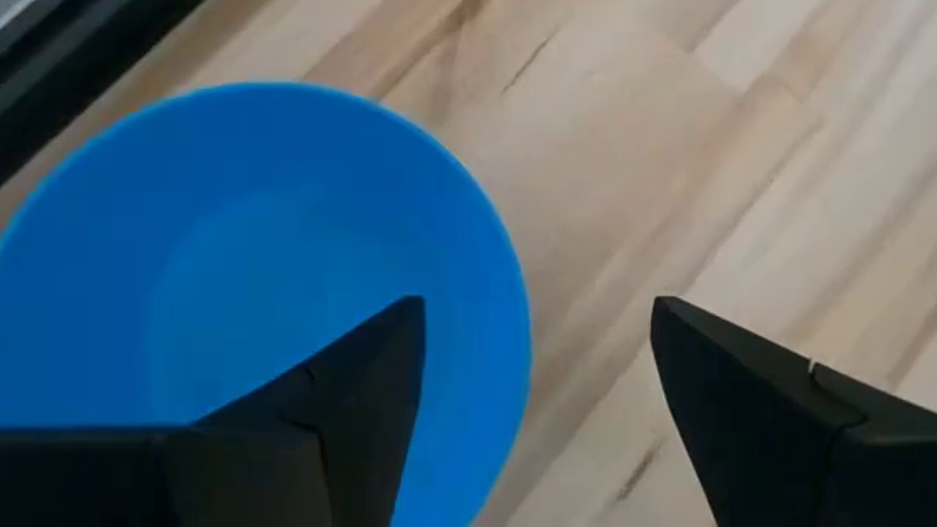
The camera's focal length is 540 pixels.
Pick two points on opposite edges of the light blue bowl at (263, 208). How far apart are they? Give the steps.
Actual size ≈ 12.4 cm
Edges: (11, 226), (530, 345)
Size in pixels = √((530 - 11)² + (345 - 226)²) = 532 px
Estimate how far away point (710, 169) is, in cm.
18.0
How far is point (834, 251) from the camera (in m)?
0.179
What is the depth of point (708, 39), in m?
0.188
